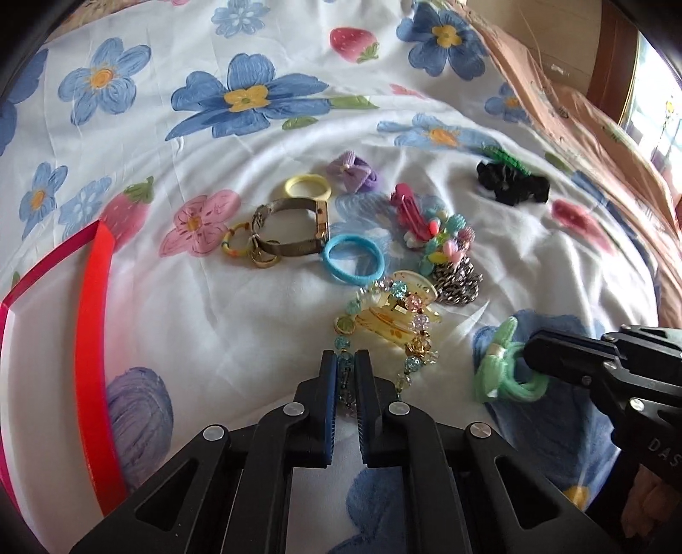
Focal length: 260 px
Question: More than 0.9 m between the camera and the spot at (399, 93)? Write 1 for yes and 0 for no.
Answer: 0

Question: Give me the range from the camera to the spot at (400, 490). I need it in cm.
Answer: 8.7

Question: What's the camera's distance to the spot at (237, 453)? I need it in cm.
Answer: 6.2

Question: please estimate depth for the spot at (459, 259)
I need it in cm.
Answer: 15.7

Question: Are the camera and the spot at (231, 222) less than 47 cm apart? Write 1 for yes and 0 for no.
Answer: 1

